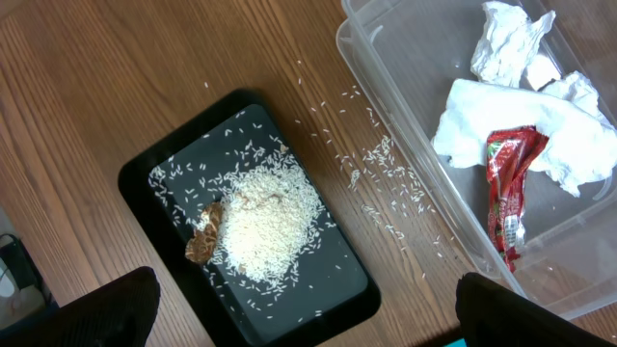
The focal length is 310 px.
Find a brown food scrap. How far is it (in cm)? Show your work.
Position in the image: (202, 244)
Edge pixels: (193, 261), (220, 205)
Apparent size = sqrt((220 - 193)^2 + (261 - 205)^2) = 62 px
Physical size ≈ 6.7 cm
Depth = focal length * physical size / apparent size = 310 * 6.7 / 62 = 33.5 cm
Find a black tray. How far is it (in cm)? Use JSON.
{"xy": [335, 289], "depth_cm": 36.0}
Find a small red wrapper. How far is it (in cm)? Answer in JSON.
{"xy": [515, 146], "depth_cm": 29.5}
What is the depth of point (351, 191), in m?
0.351
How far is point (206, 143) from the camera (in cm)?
36.1
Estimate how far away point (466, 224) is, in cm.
33.5
